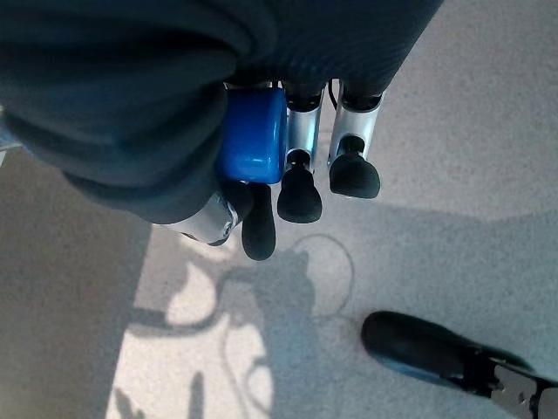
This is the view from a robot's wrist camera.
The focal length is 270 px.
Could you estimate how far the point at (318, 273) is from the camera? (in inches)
around 16.5 inches
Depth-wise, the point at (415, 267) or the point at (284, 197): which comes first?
the point at (284, 197)
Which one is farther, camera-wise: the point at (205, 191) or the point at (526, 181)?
the point at (526, 181)
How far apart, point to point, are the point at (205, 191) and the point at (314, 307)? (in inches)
around 14.5 inches
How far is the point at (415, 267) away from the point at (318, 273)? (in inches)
around 5.6 inches
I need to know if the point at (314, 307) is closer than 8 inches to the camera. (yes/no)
no
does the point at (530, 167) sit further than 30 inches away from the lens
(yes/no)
no
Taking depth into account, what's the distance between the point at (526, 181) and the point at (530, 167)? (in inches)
around 0.9 inches
